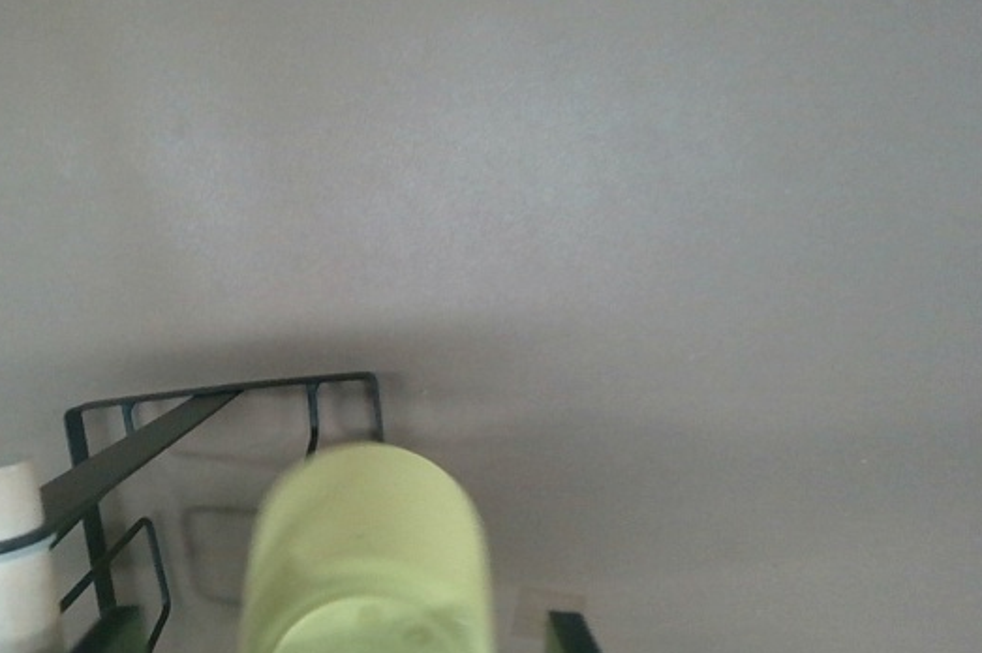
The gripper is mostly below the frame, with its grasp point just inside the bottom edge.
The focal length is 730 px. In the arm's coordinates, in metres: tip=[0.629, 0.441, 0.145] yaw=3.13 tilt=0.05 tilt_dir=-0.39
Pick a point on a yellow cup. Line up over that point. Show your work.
Yellow cup: pixel (367, 625)
Going straight down, the gripper lands at: (351, 631)
Error right in the picture ≈ 0.004 m
Error up in the picture ≈ 0.006 m
Picture right, in the arm's axes = (cos(yaw), sin(yaw)) = (cos(3.13), sin(3.13)) = (-1.000, 0.012)
Picture up, in the arm's axes = (-sin(yaw), cos(yaw)) = (-0.012, -1.000)
Move = error right × picture right + error up × picture up = 0.004 × (-1.000, 0.012) + 0.006 × (-0.012, -1.000) = (-0.004, -0.006) m
Target = tip + move = (0.629, 0.441) + (-0.004, -0.006) = (0.625, 0.435) m
Distance to move = √((-0.004)² + (-0.006)²) = 0.007 m
Lined up to begin with (within 0.02 m)? 0.007 < 0.02, so yes
